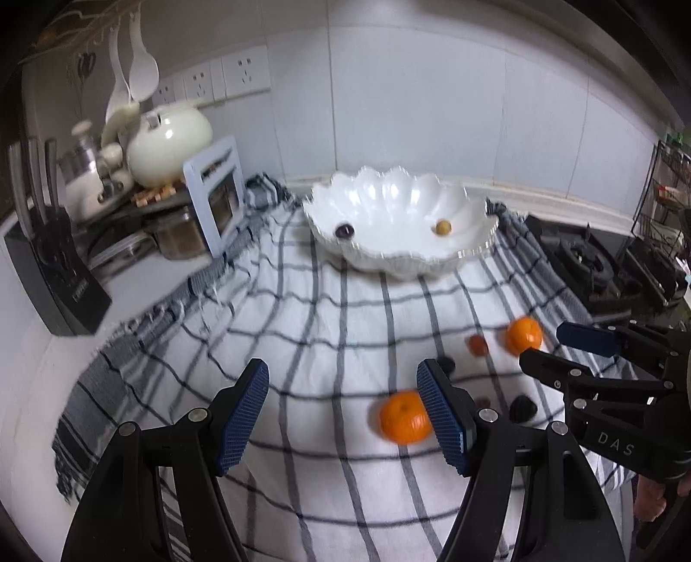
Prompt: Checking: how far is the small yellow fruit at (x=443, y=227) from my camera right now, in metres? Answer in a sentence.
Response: The small yellow fruit at (x=443, y=227) appears at a camera distance of 0.385 m.

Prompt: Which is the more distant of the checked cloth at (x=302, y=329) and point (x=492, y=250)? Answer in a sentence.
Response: Of the checked cloth at (x=302, y=329) and point (x=492, y=250), the one with the larger depth is point (x=492, y=250).

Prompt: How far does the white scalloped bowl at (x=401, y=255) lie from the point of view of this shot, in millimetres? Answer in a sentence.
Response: In this image, the depth of the white scalloped bowl at (x=401, y=255) is roughly 262 mm.

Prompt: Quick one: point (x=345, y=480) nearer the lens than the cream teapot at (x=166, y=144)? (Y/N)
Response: Y

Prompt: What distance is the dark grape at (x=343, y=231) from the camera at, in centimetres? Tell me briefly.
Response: The depth of the dark grape at (x=343, y=231) is 38.0 cm.

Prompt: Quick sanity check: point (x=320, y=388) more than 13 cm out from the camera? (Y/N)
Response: Y

